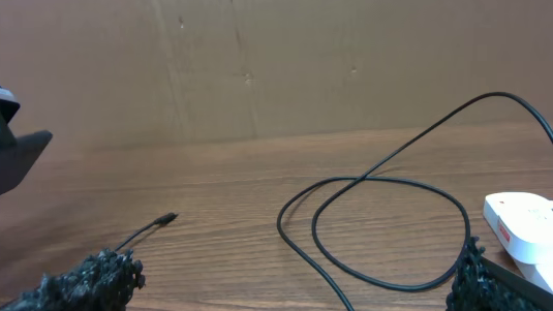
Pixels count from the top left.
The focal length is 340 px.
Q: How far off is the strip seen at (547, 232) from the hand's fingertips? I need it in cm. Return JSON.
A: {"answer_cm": 27.2}
